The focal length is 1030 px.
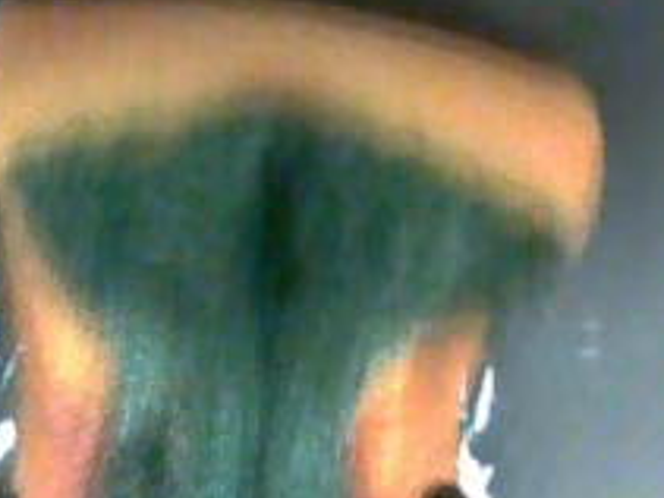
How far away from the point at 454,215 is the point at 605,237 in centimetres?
2.7

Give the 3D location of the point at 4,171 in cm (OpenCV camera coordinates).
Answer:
(-3.0, -0.7, 9.2)

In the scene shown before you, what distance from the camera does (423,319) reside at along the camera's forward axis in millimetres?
97

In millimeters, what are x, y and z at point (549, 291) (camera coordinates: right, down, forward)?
(24, 4, 118)

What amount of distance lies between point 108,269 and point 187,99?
0.02 meters

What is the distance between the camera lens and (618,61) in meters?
0.11

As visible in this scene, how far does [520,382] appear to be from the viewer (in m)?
0.12

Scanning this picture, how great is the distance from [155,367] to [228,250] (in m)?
0.01

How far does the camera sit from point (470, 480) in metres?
0.13

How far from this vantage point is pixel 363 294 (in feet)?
0.31

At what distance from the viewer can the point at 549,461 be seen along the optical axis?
127 mm

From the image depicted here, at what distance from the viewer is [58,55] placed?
0.298 ft

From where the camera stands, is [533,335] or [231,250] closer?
[231,250]

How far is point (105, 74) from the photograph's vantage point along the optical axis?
9.0 cm

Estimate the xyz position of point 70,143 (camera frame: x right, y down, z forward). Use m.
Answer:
(-0.024, -0.010, 0.090)

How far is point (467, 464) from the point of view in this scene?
0.414 ft

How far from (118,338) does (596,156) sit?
54mm

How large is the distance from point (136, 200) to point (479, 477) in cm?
5.9

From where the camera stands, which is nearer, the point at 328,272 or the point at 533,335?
the point at 328,272

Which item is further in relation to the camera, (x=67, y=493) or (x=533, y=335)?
(x=533, y=335)
